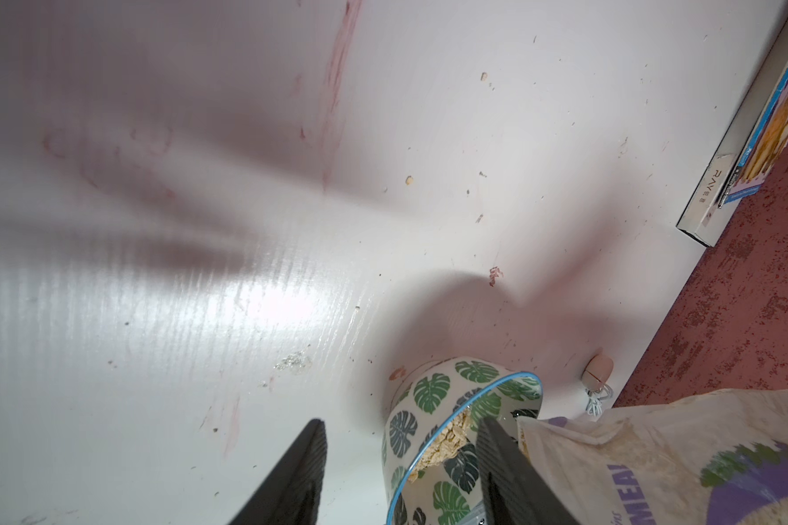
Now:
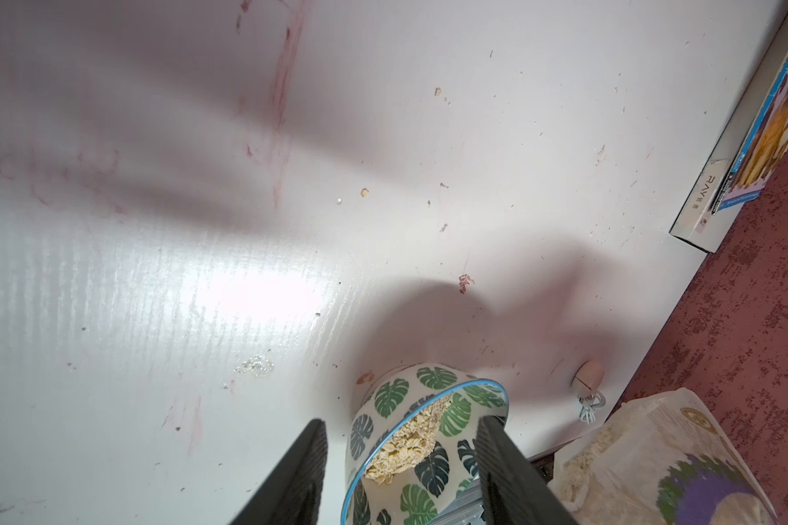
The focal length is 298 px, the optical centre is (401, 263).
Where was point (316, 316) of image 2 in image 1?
[356, 309]
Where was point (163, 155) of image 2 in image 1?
[217, 135]
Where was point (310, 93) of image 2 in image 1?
[365, 73]
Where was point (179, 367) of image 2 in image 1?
[220, 364]
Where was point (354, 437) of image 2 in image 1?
[394, 434]
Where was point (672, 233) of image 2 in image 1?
[679, 227]
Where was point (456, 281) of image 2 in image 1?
[487, 274]
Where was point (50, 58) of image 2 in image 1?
[107, 22]
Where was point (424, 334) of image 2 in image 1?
[454, 328]
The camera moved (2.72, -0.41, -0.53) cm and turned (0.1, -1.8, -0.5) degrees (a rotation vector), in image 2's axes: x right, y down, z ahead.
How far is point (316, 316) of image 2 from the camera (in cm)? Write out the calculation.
Match in image 1: (356, 309)
Lens distortion: small
Without the rotation = (356, 309) rotated by (-0.1, 1.8, 0.5) degrees = (365, 309)
Parallax in x = 365 - 316 = 49 px
Pixels from centre = 365 - 401 = -36 px
Depth = (focal length × move right - pixels from centre × move ahead) / parallax = (298 × 2.72 - (-36) × (-0.53)) / 49 = (810.56 - 19.08) / 49 = 791.48 / 49 = 16.2 cm
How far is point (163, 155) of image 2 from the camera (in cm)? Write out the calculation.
Match in image 1: (217, 135)
Lens distortion: small
Without the rotation = (217, 135) rotated by (-0.1, 1.8, 0.5) degrees = (231, 136)
Parallax in x = 231 - 163 = 68 px
Pixels from centre = 231 - 401 = -170 px
Depth = (focal length × move right - pixels from centre × move ahead) / parallax = (298 × 2.72 - (-170) × (-0.53)) / 68 = (810.56 - 90.1) / 68 = 720.46 / 68 = 10.6 cm
